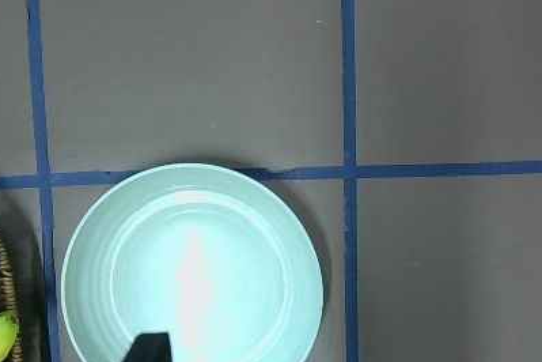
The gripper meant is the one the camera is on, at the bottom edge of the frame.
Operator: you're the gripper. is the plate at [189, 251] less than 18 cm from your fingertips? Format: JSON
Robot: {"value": false}
